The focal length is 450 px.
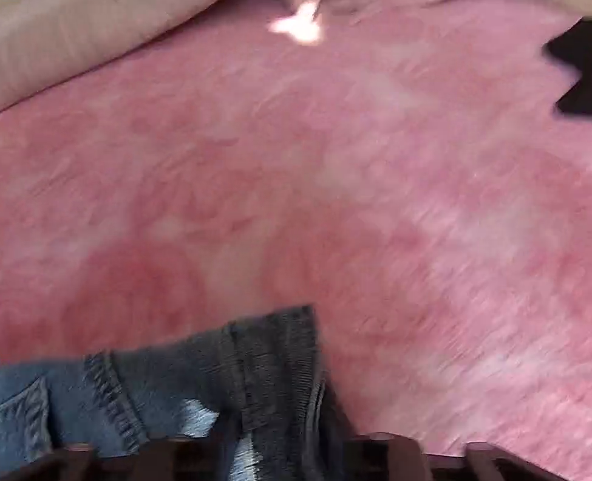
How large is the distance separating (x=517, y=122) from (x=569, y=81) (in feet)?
0.443

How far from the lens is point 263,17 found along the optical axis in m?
0.602

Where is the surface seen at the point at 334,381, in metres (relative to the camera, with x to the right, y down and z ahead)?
(0.018, 0.064, 0.197)

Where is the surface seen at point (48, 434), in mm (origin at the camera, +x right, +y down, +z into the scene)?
(-87, 66, 128)

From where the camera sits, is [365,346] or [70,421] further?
[365,346]

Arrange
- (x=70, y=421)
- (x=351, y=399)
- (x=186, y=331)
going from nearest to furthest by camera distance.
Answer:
(x=70, y=421), (x=351, y=399), (x=186, y=331)

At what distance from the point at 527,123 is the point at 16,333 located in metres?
0.424

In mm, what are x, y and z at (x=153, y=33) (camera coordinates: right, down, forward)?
(-194, -300, 566)

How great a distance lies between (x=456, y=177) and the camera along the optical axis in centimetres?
29.5

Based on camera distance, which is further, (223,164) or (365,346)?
(223,164)

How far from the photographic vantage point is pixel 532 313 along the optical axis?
0.668ft

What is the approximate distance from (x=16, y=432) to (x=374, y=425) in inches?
5.78

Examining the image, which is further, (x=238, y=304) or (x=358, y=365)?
(x=238, y=304)

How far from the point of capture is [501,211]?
264mm

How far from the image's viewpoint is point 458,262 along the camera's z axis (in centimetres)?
23.7

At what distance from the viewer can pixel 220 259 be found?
0.271 meters

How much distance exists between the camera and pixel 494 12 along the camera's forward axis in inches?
21.59

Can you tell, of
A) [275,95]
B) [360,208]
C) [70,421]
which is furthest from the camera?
[275,95]

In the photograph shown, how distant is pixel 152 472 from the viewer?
0.072m

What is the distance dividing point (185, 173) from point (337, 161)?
0.117 m

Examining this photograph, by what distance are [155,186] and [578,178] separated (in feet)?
1.050

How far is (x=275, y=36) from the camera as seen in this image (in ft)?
1.764
